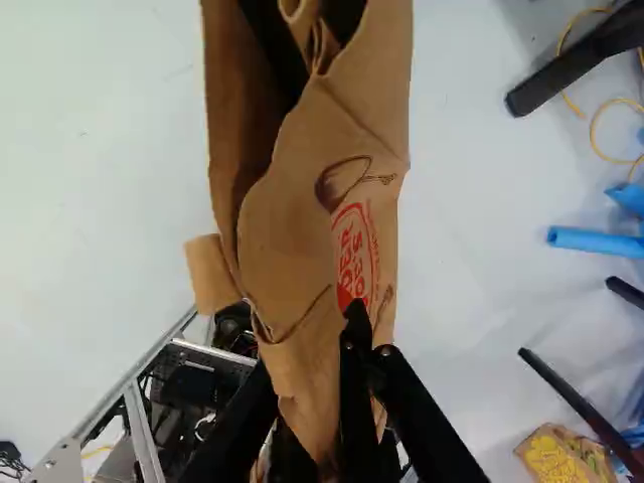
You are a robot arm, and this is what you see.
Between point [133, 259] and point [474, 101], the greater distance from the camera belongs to point [133, 259].
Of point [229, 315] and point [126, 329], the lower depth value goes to point [229, 315].
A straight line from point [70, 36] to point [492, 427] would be 1.890 meters long.
